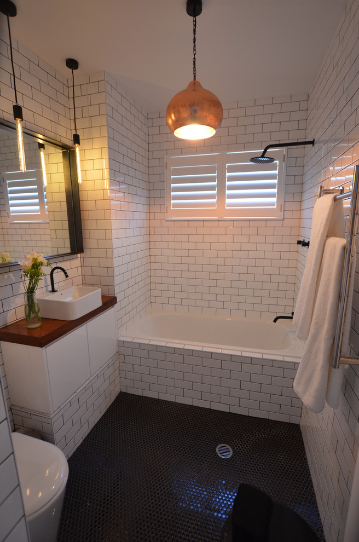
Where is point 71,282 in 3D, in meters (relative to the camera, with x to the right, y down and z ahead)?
(-0.98, 0.11, 2.34)

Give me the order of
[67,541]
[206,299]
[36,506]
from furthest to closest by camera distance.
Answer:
[206,299]
[67,541]
[36,506]

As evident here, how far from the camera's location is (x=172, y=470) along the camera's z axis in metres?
1.78

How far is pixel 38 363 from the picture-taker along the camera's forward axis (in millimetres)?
1605

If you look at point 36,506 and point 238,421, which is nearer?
point 36,506

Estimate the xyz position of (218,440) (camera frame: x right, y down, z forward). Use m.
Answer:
(0.30, 1.32, 2.01)

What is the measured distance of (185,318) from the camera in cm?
314

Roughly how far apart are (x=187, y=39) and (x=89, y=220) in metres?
1.54

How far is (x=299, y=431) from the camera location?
6.82 feet

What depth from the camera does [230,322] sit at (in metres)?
3.01

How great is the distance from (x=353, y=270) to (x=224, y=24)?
1.73 metres

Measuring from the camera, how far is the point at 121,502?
1.56 meters

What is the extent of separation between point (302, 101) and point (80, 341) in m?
2.99

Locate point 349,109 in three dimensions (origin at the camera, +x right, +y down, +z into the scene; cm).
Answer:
(92, -87, 139)

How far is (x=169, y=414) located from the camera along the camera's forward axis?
2275mm

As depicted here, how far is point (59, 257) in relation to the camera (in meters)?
2.19

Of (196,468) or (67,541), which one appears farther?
(196,468)

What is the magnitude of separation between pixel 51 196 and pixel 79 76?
1058 mm

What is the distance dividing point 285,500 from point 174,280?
2191 millimetres

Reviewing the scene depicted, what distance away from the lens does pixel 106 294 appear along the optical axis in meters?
2.43

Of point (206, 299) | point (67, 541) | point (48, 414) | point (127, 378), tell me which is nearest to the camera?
point (67, 541)

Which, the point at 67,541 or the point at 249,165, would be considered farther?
the point at 249,165

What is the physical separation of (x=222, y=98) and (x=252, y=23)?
3.31ft
